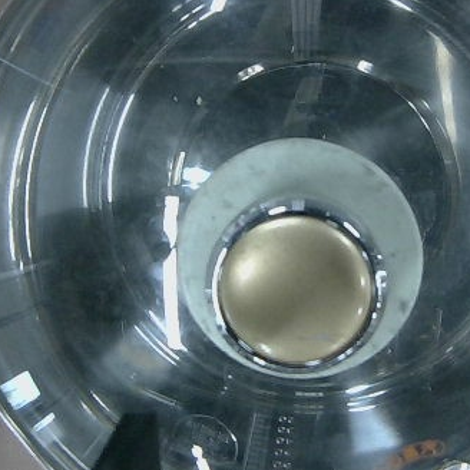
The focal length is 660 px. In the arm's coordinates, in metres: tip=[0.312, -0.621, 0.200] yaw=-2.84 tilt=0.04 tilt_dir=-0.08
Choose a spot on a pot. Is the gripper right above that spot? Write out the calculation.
Pot: pixel (310, 174)
Going straight down, the gripper lands at: (346, 261)
Offset right in the image ≈ -0.012 m
Offset up in the image ≈ 0.059 m
Image right, in the arm's axes = (cos(yaw), sin(yaw)) = (cos(-2.84), sin(-2.84)) = (-0.955, -0.297)
Image up, in the arm's axes = (-sin(yaw), cos(yaw)) = (0.297, -0.955)
Move = offset right × image right + offset up × image up = -0.012 × (-0.955, -0.297) + 0.059 × (0.297, -0.955) = (0.029, -0.053) m
Target = tip + move = (0.312, -0.621) + (0.029, -0.053) = (0.341, -0.674) m
Length of the move = √(0.029² + (-0.053)²) = 0.060 m
Lined up (within 0.02 m)? 0.060 ≥ 0.02, so no
